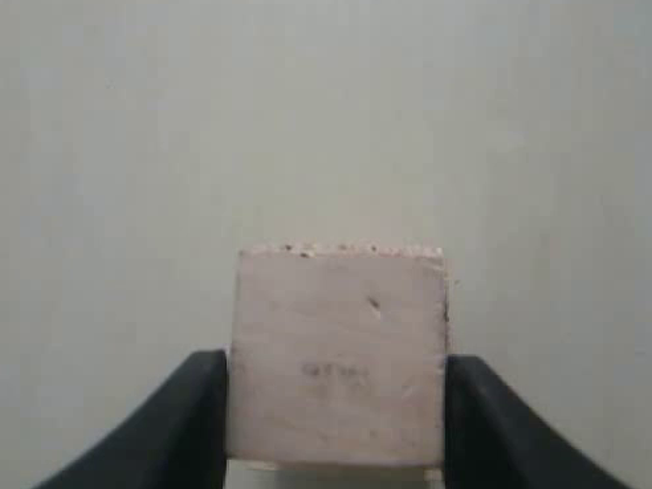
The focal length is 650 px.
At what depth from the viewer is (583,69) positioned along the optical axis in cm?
36.7

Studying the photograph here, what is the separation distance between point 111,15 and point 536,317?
301 millimetres

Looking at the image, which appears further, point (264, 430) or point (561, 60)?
point (561, 60)

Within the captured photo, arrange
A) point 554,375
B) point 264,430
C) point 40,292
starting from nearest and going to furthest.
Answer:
point 264,430
point 554,375
point 40,292

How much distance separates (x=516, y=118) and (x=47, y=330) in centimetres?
28.2

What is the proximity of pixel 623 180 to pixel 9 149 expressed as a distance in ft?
1.132

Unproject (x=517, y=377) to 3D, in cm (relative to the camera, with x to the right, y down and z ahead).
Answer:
(9.8, 6.8, 33.5)

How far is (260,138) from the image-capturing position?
37.2cm

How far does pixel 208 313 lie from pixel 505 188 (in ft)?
0.575

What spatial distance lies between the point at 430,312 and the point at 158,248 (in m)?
0.263

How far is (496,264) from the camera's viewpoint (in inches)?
13.69

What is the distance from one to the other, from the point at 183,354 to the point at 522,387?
177mm

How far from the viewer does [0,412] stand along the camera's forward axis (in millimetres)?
351

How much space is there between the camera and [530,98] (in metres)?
0.365

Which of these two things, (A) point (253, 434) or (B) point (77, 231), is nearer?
(A) point (253, 434)

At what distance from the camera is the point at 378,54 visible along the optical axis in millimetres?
378

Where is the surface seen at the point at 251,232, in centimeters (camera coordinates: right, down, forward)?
(-4.1, -0.7, 36.1)

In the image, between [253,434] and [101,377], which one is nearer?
[253,434]

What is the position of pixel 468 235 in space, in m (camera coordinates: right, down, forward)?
(0.077, -0.005, 0.352)

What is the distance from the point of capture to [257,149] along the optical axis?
371mm

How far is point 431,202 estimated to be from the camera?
14.06 inches

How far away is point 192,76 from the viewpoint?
1.254 feet

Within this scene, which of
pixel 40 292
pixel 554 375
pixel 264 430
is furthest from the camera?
pixel 40 292
